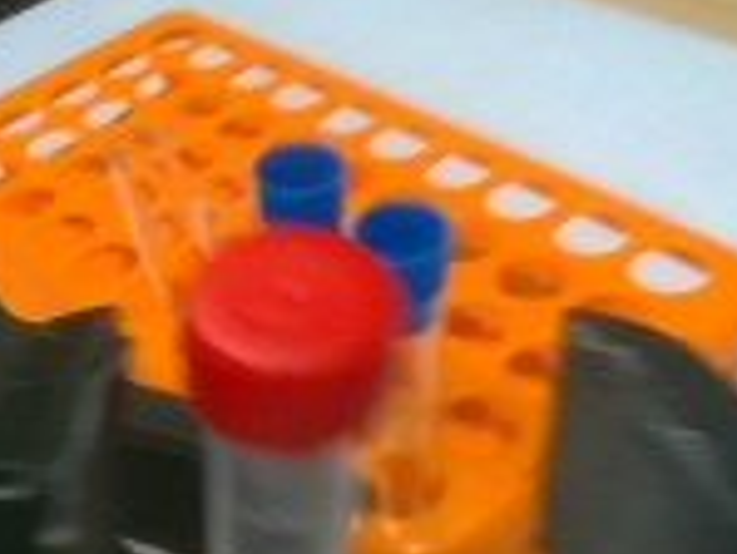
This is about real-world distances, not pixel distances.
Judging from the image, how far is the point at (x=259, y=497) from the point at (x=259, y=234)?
about 2.6 centimetres
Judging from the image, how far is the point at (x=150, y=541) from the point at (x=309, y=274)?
about 5.5 centimetres
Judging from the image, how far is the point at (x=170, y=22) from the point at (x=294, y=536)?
about 31.4 centimetres
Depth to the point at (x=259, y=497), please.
about 10.5 centimetres
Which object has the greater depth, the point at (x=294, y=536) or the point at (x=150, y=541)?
the point at (x=150, y=541)
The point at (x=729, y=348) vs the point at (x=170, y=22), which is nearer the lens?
the point at (x=729, y=348)
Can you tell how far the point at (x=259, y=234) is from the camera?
about 10.2 centimetres
